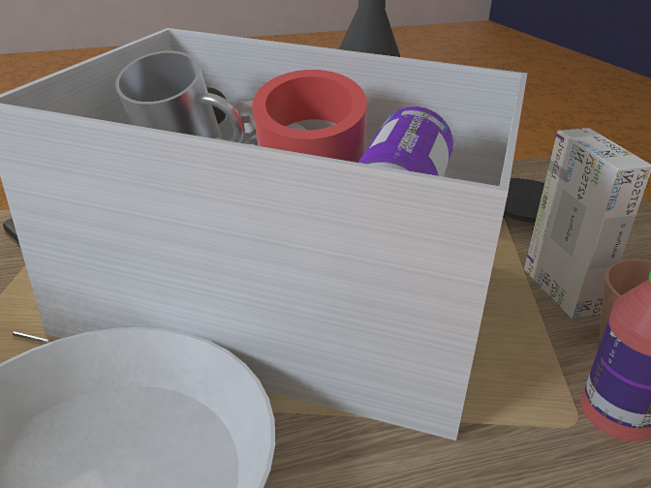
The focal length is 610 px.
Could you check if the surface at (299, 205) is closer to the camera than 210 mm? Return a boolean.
False

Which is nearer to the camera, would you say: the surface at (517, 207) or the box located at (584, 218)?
The box located at (584, 218).

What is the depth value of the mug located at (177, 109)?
529 mm.

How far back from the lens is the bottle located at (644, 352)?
435 mm.

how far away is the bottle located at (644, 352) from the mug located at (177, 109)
419 mm.

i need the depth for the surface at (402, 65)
597 mm.

